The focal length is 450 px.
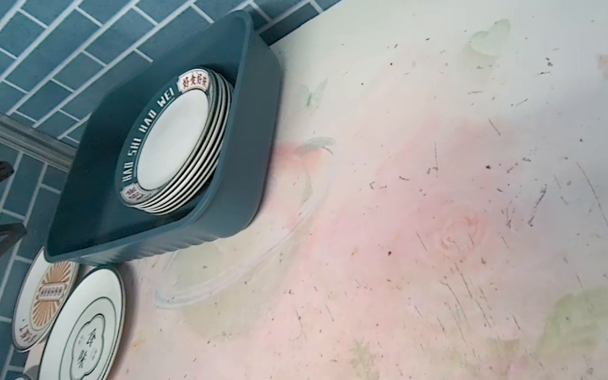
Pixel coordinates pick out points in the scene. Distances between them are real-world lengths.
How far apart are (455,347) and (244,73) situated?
0.318 m

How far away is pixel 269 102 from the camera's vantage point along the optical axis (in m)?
0.500

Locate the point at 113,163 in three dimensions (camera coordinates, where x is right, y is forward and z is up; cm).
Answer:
(-27.4, 68.1, 3.5)

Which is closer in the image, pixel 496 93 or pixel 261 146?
pixel 496 93

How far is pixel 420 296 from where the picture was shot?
31.9 centimetres

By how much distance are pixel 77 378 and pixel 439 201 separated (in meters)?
0.493

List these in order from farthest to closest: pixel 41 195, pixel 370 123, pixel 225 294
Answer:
pixel 41 195, pixel 225 294, pixel 370 123

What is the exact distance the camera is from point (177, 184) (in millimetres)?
506

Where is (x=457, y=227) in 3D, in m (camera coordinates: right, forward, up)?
(0.113, 0.320, -0.026)

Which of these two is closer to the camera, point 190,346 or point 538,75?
point 538,75

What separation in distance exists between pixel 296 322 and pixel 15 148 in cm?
67.0

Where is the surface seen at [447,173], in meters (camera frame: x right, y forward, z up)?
(0.113, 0.343, 0.011)

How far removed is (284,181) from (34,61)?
0.464 m

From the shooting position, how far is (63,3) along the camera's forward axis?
596 millimetres

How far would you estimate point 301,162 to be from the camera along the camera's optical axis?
462 millimetres

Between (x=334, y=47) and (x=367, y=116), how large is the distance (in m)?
0.116

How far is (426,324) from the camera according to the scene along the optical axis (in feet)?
1.010

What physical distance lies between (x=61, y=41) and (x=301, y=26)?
1.129 ft

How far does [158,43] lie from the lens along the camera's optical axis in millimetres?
643

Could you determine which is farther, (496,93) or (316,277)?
(316,277)

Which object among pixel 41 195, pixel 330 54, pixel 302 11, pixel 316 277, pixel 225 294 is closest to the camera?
pixel 316 277

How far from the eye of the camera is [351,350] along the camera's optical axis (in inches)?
13.35

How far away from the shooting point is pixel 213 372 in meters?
0.427
